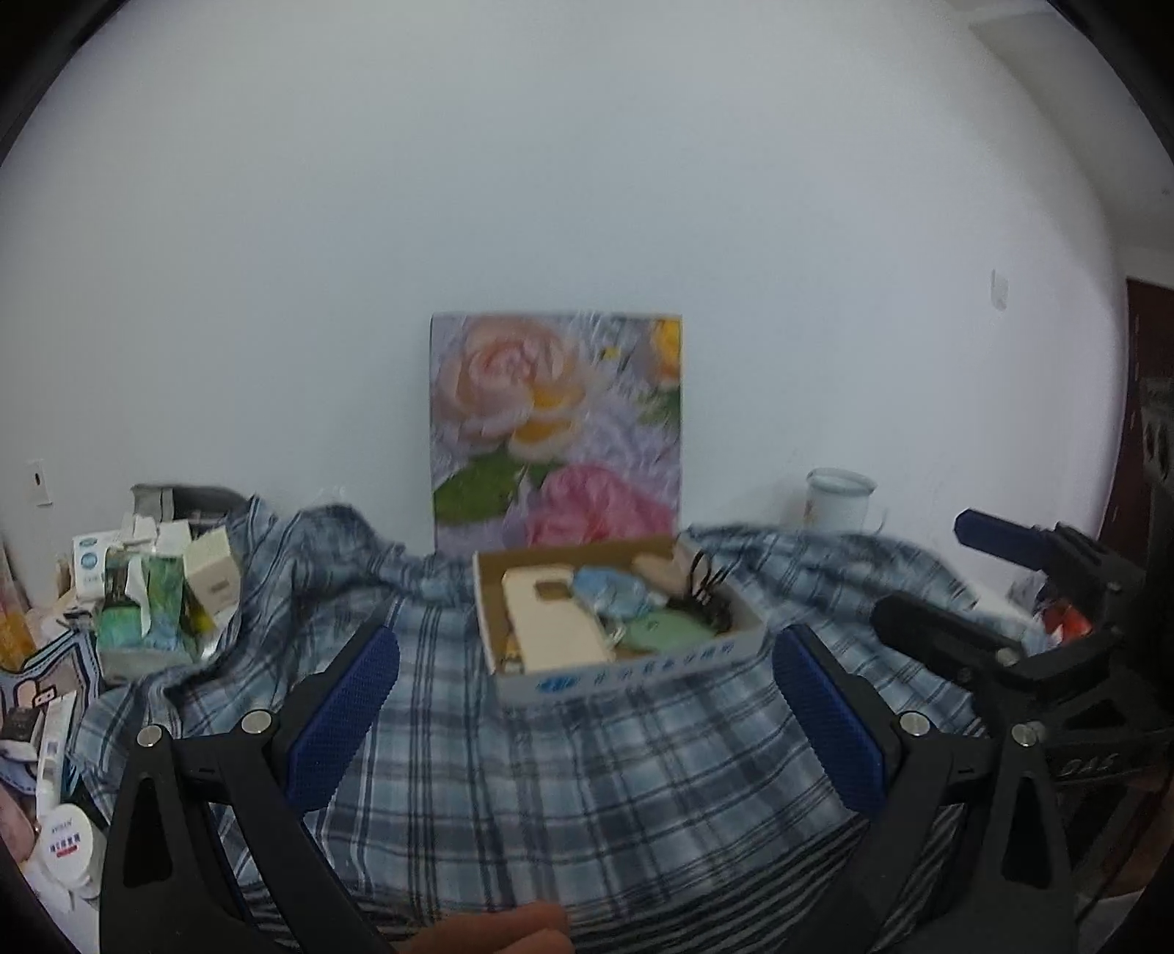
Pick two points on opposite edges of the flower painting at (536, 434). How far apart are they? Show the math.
True size: about 29.1 cm
Edges: (431, 434), (679, 434)
Size in pixels = 679 - 431 = 248 px
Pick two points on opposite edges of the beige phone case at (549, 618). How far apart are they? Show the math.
True size: about 6.6 cm
Edges: (513, 629), (583, 608)
Size in pixels = sqrt((583 - 513)^2 + (629 - 608)^2) = 73 px
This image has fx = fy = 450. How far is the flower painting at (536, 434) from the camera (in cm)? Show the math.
Depth = focal length * true size / size in pixels = 450 * 29.1 / 248 = 52.8 cm
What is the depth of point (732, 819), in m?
0.214
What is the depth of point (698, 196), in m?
0.495
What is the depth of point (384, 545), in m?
0.504
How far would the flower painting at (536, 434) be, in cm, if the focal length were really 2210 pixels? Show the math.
Depth = focal length * true size / size in pixels = 2210 * 29.1 / 248 = 259.3 cm
